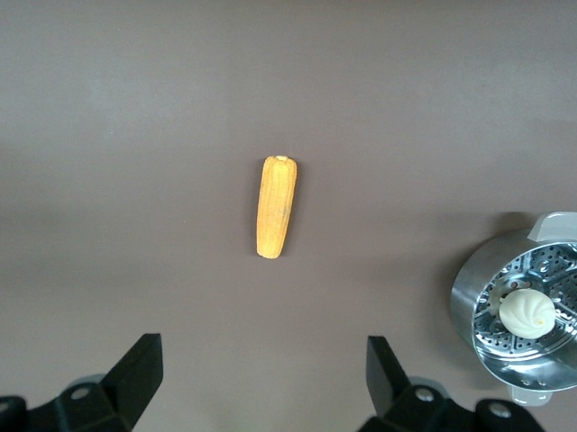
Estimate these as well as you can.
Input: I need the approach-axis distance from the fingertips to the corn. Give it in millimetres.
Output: 348 mm
